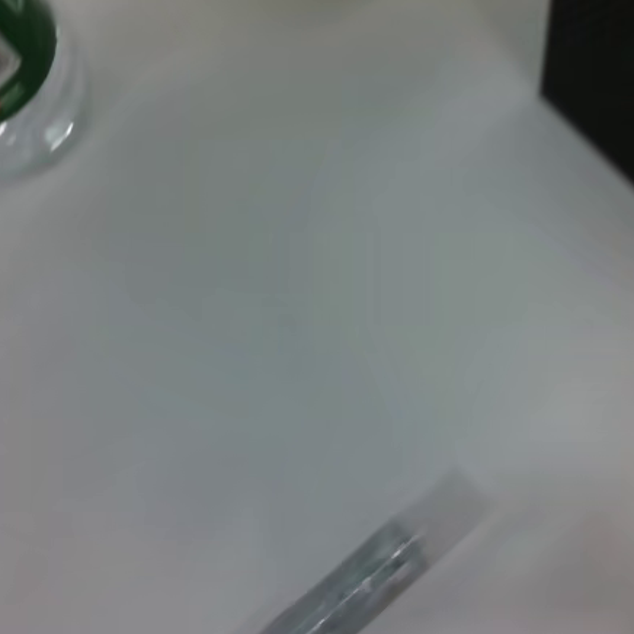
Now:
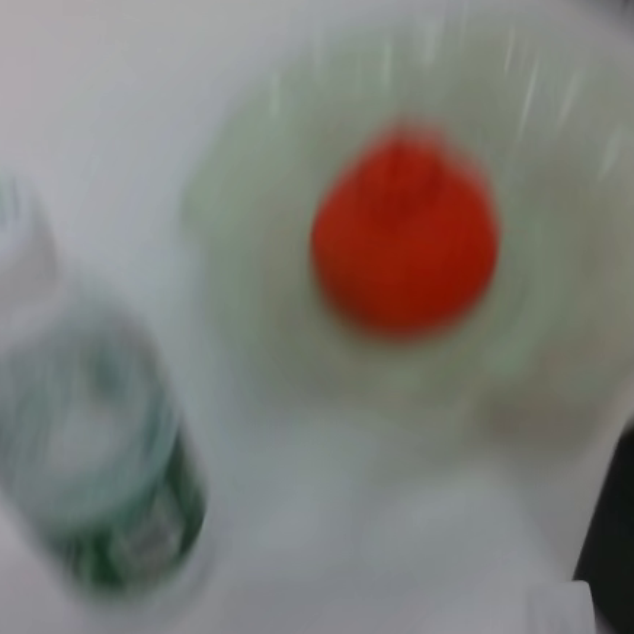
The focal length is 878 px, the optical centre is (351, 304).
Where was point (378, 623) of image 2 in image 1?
[307, 127]
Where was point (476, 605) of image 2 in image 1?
[427, 94]
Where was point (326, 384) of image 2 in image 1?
out of view
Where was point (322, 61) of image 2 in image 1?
out of view
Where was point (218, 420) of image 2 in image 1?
out of view
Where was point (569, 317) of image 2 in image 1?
out of view
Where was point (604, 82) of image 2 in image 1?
out of view
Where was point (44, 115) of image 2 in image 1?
out of view
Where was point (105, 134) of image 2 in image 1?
out of view
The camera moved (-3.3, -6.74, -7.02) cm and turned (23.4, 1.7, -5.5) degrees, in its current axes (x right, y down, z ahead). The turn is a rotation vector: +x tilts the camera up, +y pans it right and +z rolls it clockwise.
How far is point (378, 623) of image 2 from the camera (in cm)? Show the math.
Match in image 1: (307, 127)
Lens distortion: small
With the camera's turn undone = (307, 127) rotated by (-23.4, -1.7, 5.5) degrees = (280, 485)
Shift in y = 485 - 623 = -138 px
Pixels from centre = 485 - 304 = 181 px
Depth = (focal length · move down - pixels from centre · move ahead) / shift = (878 · (-6.74) - 181 · (-7.02)) / (-138) = (-5917.72 - (-1270.62)) / (-138) = -4647.1 / (-138) = 33.7 cm
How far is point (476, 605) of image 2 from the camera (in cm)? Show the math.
Match in image 1: (427, 94)
Lens distortion: small
With the camera's turn undone = (427, 94) rotated by (-23.4, -1.7, 5.5) degrees = (402, 464)
Shift in y = 464 - 605 = -141 px
Pixels from centre = 464 - 304 = 160 px
Depth = (focal length · move down - pixels from centre · move ahead) / shift = (878 · (-6.74) - 160 · (-7.02)) / (-141) = (-5917.72 - (-1123.2)) / (-141) = -4794.52 / (-141) = 34.0 cm
